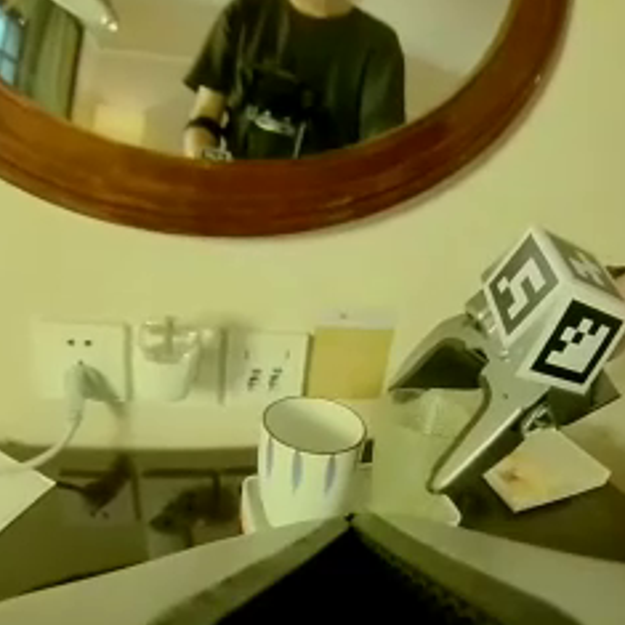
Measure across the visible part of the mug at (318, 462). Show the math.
True span ≈ 7.1 cm
Endpoints: (259, 462), (357, 462)
Apparent span = 357 - 259 = 98 px
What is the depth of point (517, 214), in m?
0.49
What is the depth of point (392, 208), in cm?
43.4
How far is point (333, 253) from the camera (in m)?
0.43
